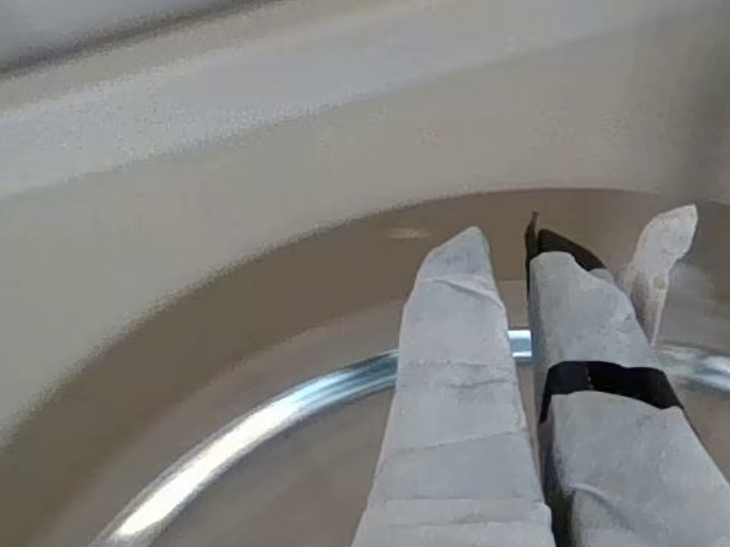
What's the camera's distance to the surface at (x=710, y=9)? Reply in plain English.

I'd estimate 26.3 cm.

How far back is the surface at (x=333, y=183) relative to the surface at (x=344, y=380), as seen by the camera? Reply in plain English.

That's about 3.9 cm.

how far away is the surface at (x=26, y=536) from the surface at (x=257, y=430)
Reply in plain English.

It's about 5.9 cm.

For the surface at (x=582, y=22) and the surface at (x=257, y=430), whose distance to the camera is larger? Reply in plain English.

That's the surface at (x=582, y=22).

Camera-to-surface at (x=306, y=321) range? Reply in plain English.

It's about 23.4 cm away.

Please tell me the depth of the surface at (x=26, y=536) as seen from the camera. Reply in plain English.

It's 22.2 cm away.

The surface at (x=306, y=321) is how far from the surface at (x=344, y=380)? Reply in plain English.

2.0 cm

